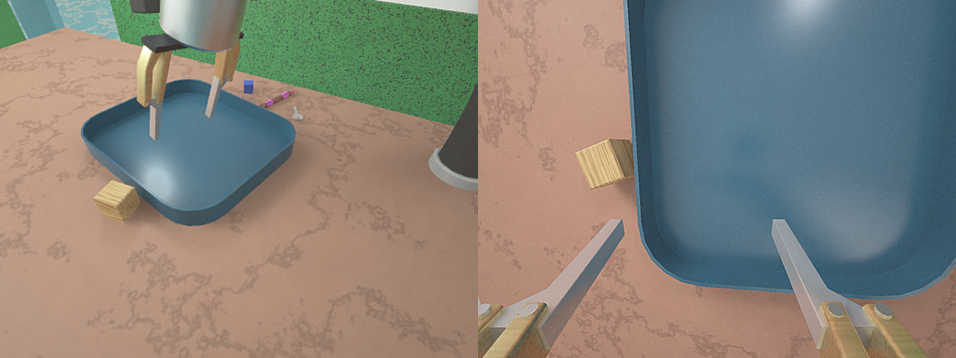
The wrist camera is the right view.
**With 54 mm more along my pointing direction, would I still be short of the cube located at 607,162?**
Yes

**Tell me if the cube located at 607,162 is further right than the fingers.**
No

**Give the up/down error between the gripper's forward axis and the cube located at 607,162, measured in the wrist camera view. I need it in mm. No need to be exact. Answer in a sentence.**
In the gripper frame, the cube located at 607,162's up/down displacement from the approach line is 13 mm up.

